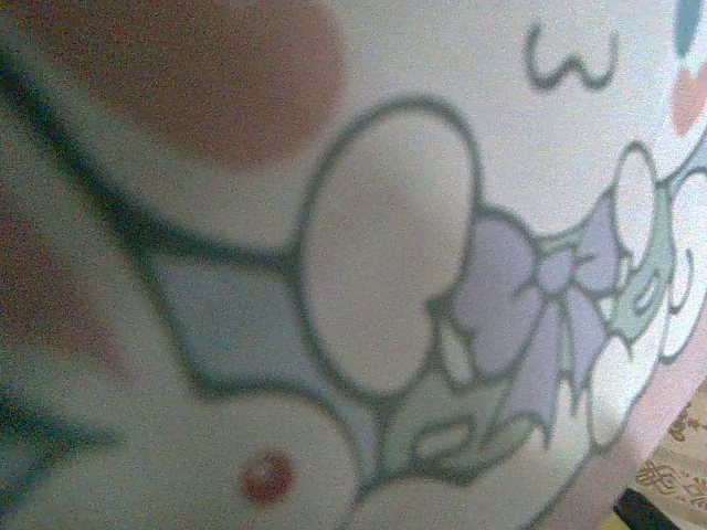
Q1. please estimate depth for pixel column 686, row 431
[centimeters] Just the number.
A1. 48.9

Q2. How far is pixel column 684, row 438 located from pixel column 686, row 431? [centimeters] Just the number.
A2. 0.9

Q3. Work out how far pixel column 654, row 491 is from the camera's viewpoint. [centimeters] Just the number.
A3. 49.1

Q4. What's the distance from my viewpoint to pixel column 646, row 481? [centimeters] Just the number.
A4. 49.7

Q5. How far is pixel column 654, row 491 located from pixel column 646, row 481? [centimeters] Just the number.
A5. 1.1

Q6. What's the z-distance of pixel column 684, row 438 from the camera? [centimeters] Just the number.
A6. 48.8

